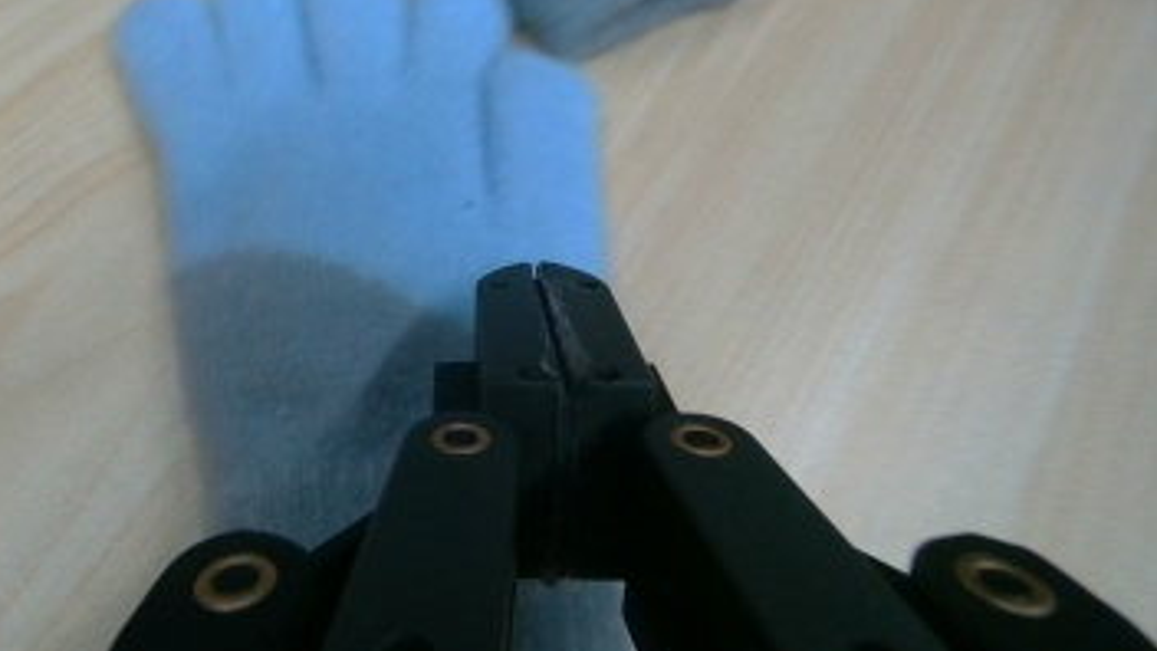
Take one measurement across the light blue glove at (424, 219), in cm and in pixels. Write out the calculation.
Physical size ≈ 6.7 cm
Endpoints: (177, 272), (595, 184)
Apparent size = sqrt((595 - 177)^2 + (272 - 184)^2) = 427 px
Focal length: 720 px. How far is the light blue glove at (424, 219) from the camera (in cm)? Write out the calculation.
Distance = focal length * physical size / apparent size = 720 * 6.7 / 427 = 11.3 cm
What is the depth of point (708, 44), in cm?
15.1
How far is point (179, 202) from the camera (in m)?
0.108
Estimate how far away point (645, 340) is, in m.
0.124
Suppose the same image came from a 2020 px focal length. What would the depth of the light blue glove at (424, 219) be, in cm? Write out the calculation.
Distance = focal length * physical size / apparent size = 2020 * 6.7 / 427 = 31.7 cm
